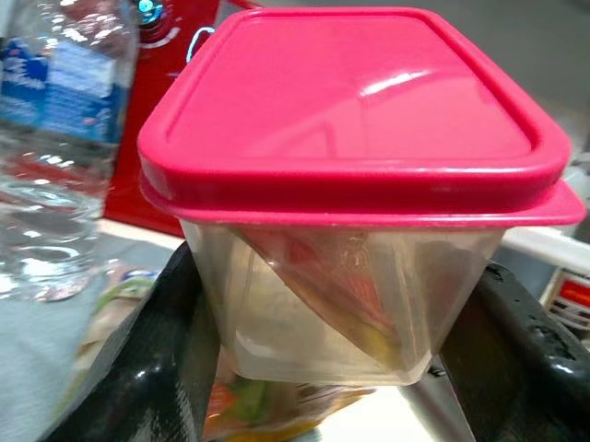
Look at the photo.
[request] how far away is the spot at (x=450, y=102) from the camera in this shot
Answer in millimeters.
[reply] 65 mm, roughly.
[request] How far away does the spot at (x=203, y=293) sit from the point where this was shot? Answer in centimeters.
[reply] About 7.2 cm.
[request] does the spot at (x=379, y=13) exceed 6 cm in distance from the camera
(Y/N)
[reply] Y.
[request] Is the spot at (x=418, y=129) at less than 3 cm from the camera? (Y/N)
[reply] N.
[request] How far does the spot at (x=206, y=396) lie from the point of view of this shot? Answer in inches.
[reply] The camera is 3.0 in from the spot at (x=206, y=396).
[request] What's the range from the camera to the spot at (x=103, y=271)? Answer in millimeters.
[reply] Roughly 246 mm from the viewpoint.
